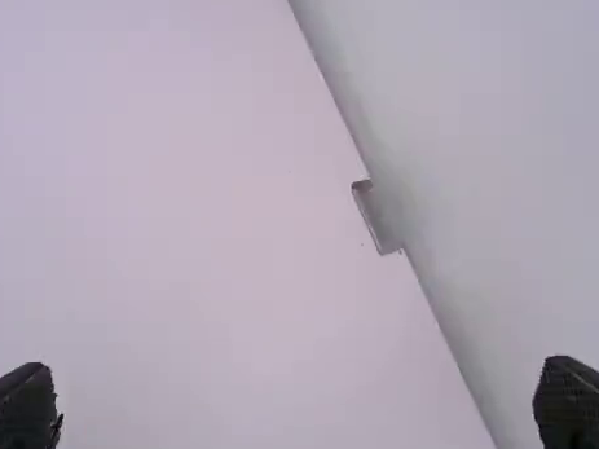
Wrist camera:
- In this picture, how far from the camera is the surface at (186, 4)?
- approximately 39.4 cm
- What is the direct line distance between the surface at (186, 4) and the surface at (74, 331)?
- approximately 26.8 cm
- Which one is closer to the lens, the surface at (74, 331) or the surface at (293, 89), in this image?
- the surface at (74, 331)
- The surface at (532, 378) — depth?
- approximately 39.8 cm
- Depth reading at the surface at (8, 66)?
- approximately 28.7 cm
